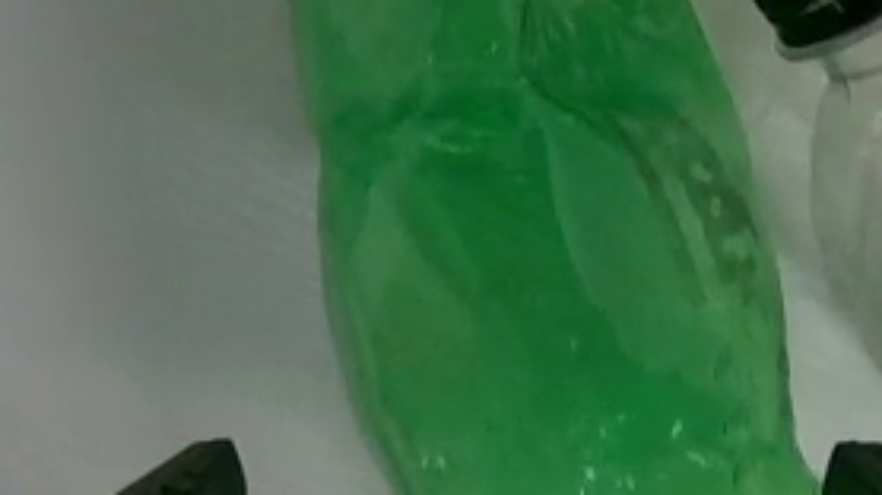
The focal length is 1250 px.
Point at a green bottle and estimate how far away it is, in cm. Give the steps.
Position in the image: (553, 299)
Endpoints: (325, 254), (748, 153)
Span in pixels = √((748 − 325)² + (254 − 153)²) = 435 px
Actual span ≈ 5.3 cm
Distance from the camera = focal length × actual span / span in pixels = 1250 × 5.3 / 435 = 15.2 cm
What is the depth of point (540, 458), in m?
0.146
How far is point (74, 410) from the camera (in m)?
0.210
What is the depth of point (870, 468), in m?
0.132
